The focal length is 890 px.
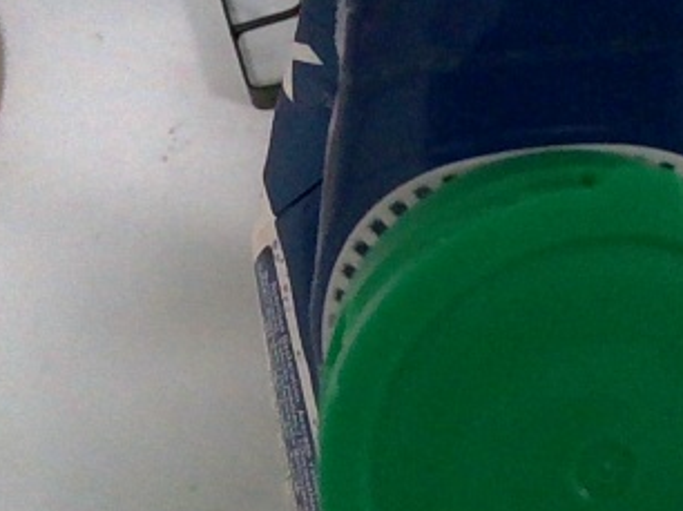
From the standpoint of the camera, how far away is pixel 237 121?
29.9 centimetres

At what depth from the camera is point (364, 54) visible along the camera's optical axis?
6.6 centimetres

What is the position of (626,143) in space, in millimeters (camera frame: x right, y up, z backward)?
(20, 8, -60)

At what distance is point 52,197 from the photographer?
29.3 centimetres

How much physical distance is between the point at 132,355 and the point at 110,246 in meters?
0.036

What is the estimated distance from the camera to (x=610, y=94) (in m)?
0.060

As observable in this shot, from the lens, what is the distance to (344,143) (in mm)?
68

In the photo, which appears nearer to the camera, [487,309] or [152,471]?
[487,309]

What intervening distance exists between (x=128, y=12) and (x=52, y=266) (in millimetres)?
94

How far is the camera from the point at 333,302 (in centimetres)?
6.8

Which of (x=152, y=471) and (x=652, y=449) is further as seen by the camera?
(x=152, y=471)

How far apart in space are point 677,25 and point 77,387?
243 mm

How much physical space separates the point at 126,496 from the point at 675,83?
0.765 feet

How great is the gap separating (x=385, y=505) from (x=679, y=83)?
0.035m

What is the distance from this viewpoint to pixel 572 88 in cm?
6.0

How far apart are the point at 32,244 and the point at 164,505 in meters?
0.092

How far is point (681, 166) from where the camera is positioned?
2.33 inches

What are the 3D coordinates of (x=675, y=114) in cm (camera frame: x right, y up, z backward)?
(2.3, 1.0, -5.9)

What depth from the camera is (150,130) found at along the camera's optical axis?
300 mm

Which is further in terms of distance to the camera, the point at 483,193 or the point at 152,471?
the point at 152,471

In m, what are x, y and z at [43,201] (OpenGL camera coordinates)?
(-0.095, 0.017, -0.293)
